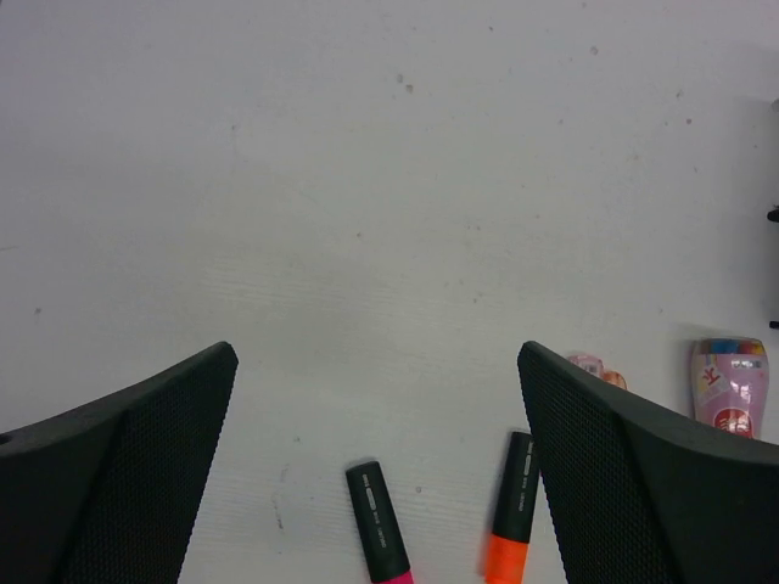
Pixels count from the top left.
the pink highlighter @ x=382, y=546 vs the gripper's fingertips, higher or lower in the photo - Lower.
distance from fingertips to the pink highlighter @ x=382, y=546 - 21 cm.
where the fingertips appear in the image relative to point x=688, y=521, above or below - Above.
